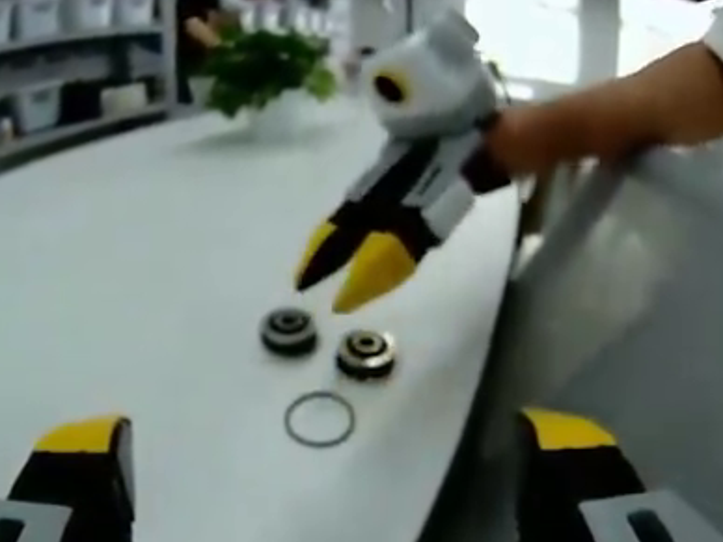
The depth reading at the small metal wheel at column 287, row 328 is 286 mm.
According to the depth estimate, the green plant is 841 mm from the camera.
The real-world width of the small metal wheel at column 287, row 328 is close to 41 mm.
